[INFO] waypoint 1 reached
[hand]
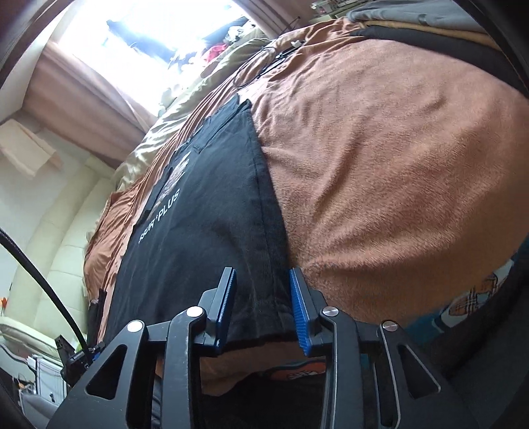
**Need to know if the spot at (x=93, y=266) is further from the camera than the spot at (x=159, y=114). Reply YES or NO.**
NO.

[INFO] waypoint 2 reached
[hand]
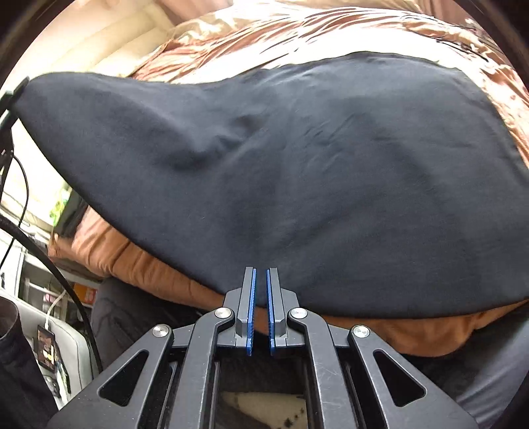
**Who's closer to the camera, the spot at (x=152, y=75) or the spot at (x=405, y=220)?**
That's the spot at (x=405, y=220).

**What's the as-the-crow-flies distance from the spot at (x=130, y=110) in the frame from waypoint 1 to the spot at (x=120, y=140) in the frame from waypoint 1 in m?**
Close to 0.30 meters.

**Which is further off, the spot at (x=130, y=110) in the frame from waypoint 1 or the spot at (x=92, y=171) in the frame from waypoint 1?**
The more distant is the spot at (x=92, y=171) in the frame from waypoint 1.

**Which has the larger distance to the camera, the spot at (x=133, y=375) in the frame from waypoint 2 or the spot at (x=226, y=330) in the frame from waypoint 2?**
The spot at (x=226, y=330) in the frame from waypoint 2 sits farther back.

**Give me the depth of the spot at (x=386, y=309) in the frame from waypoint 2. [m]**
Approximately 0.11 meters.

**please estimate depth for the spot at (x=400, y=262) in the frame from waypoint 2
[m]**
0.12 meters from the camera.

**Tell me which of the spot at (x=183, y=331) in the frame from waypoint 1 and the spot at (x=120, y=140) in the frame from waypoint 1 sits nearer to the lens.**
I'd say the spot at (x=183, y=331) in the frame from waypoint 1.

